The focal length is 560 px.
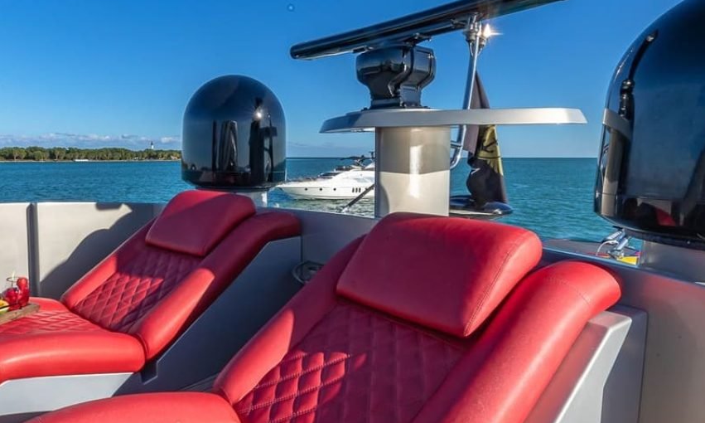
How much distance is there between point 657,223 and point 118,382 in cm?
190

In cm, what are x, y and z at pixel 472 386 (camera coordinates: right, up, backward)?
(27, -41, -131)

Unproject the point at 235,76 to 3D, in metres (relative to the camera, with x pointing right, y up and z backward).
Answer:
(-0.80, 0.90, -3.78)

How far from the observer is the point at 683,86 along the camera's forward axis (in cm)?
158

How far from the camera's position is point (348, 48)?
3.20 m

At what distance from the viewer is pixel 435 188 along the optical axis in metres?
2.95

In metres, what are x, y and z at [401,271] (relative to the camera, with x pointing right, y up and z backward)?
(0.14, -0.19, -1.75)

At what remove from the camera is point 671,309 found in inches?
65.1

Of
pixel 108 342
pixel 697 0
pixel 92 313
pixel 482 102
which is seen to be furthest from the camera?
pixel 482 102

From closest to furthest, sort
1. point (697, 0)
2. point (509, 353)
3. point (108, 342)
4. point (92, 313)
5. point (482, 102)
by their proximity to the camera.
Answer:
point (509, 353)
point (697, 0)
point (108, 342)
point (92, 313)
point (482, 102)

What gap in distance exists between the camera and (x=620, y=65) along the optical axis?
72.5 inches

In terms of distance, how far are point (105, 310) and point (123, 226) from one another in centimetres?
139

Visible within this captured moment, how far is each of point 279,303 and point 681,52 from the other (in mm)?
1891

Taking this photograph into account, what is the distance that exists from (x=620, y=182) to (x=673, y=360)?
1.67 ft

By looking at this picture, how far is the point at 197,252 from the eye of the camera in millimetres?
2648

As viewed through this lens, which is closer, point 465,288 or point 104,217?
point 465,288

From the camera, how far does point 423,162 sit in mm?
2880

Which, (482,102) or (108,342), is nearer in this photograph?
(108,342)

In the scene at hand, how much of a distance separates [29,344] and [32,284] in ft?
6.19

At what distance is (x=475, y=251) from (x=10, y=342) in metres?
1.60

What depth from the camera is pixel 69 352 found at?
1.91 metres

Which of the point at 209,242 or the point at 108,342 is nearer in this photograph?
the point at 108,342

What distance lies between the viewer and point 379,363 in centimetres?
161
